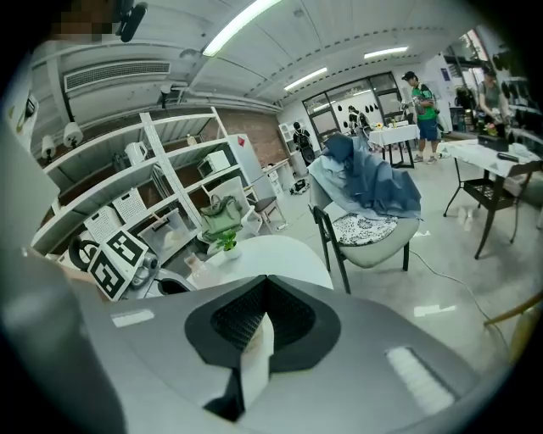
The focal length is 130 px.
Depth of pixel (287, 98) from the viewer?
=> about 360 cm
Find which of pixel (315, 272) and pixel (299, 164) lies farther from the camera.
=> pixel (299, 164)
How far is pixel (315, 272) away from pixel (210, 126)?
=> about 290 cm
Pixel (236, 124) — depth?
=> about 265 cm
Can you tell how far pixel (345, 169) is from the camera?
=> about 61 cm
